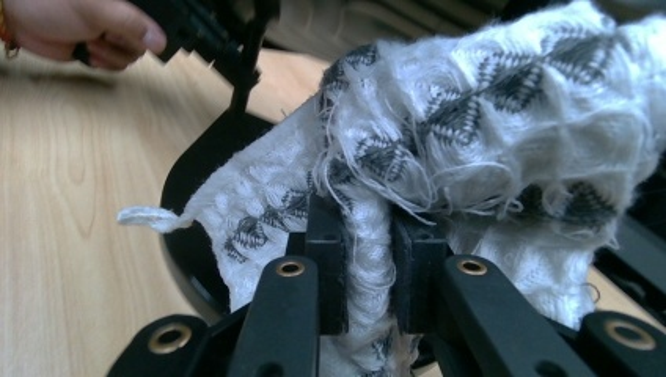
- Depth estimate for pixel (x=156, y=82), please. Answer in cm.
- 36.0 cm
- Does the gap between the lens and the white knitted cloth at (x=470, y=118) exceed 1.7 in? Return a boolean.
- true
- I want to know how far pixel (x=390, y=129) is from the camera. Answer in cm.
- 8.4 cm
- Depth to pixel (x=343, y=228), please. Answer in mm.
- 84 mm
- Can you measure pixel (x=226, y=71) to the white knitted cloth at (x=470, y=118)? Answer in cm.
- 26.7 cm
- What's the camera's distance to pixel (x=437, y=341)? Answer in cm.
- 7.5 cm
